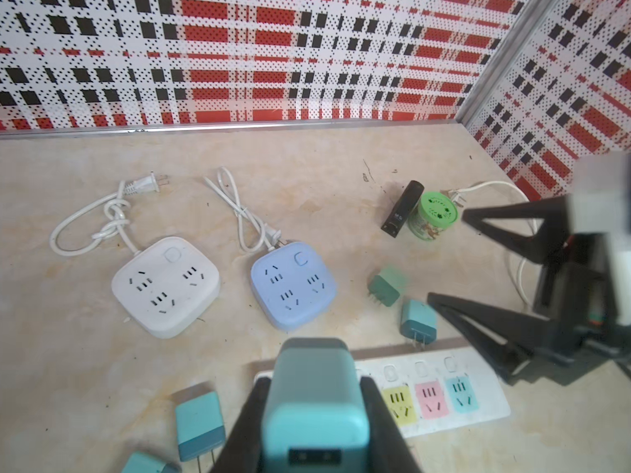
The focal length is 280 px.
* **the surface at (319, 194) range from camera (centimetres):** 50.5
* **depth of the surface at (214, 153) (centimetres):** 50.6
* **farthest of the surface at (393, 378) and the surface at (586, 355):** surface at (393, 378)
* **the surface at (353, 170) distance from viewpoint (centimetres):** 56.1
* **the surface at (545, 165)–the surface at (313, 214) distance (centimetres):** 57.9
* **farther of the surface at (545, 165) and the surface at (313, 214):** surface at (545, 165)
